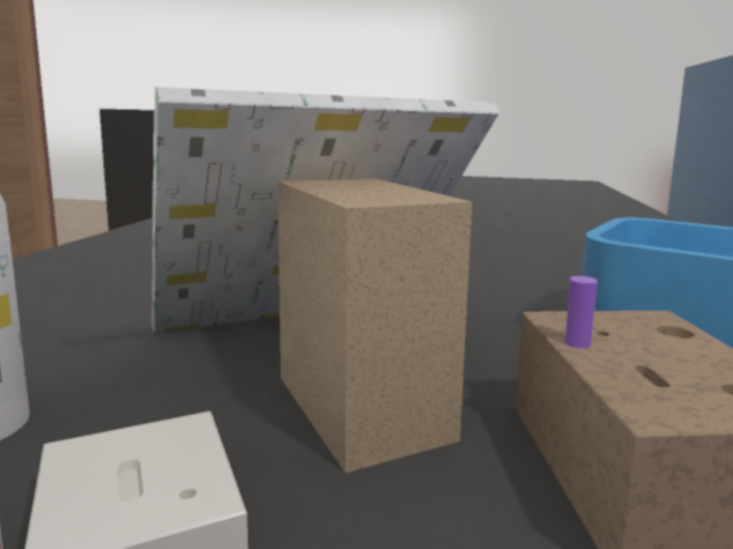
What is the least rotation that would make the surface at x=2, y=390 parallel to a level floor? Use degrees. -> 90 deg
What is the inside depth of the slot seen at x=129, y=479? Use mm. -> 3 millimeters
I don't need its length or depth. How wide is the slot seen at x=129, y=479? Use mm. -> 7 millimeters
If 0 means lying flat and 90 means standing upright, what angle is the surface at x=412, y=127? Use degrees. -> 48 deg
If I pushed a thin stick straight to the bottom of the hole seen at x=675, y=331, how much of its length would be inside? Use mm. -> 4 millimeters
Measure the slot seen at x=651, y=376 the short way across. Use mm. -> 6 millimeters
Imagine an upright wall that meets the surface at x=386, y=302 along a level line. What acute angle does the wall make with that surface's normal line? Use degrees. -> 90 deg
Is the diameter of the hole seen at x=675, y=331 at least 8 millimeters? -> yes
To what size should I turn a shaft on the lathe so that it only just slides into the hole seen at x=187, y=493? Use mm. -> 5 millimeters
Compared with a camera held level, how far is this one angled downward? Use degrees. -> 15 deg
